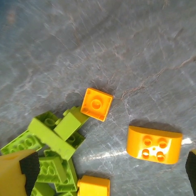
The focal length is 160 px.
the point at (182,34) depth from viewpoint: 0.161 metres
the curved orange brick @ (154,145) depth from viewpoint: 0.171 metres
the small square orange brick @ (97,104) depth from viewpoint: 0.191 metres
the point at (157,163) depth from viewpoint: 0.193 metres
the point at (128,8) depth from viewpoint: 0.172 metres
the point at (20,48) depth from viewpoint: 0.221 metres
